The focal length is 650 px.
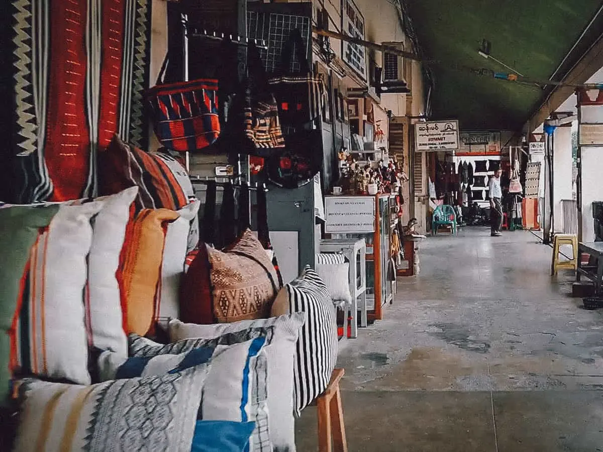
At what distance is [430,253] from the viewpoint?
10.7 metres

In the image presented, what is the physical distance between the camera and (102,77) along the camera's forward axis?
2.16 m

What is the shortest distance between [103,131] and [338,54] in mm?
4221

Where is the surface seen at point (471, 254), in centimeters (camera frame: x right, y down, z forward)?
(272, 46, 1040)

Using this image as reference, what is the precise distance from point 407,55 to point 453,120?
20.1ft

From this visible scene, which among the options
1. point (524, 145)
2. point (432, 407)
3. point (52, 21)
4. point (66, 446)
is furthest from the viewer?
point (524, 145)

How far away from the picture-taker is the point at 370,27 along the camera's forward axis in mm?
8109

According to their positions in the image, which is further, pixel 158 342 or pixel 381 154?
pixel 381 154

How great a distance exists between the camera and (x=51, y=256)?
55.6 inches

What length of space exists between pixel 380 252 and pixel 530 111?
12.2 metres

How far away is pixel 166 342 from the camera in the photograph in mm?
1806

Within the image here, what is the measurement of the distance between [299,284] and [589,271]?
5585mm

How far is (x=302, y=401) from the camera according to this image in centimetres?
197

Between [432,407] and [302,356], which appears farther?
[432,407]

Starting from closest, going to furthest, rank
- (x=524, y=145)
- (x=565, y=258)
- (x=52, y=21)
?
(x=52, y=21)
(x=565, y=258)
(x=524, y=145)

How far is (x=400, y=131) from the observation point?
11.2m

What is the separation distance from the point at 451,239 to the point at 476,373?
1002 centimetres

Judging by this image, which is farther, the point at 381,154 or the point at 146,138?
the point at 381,154

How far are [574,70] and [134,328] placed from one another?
8802mm

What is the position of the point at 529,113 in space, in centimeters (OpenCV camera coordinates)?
(574, -283, 1636)

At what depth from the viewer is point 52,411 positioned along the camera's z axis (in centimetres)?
124

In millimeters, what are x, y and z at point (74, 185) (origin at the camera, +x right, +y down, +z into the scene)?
(-699, -126, 2002)

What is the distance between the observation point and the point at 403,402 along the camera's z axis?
334cm
